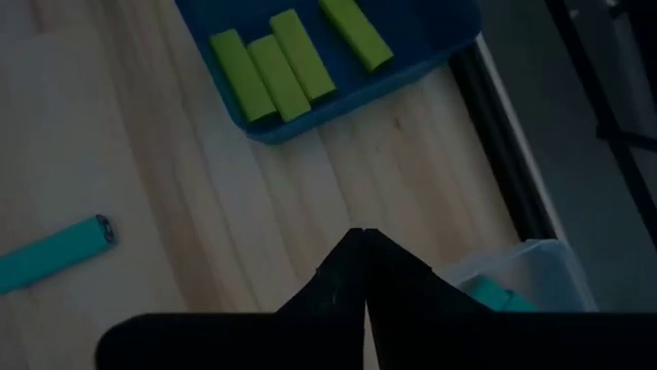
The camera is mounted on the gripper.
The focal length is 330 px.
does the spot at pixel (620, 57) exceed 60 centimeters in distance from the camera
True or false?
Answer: true
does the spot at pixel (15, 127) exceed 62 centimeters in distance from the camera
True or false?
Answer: false
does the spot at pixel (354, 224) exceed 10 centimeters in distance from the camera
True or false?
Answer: true
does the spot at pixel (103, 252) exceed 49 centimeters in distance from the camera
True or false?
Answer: false
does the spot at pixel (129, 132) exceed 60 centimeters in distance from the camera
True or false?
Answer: false
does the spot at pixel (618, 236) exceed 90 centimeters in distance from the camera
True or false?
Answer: true
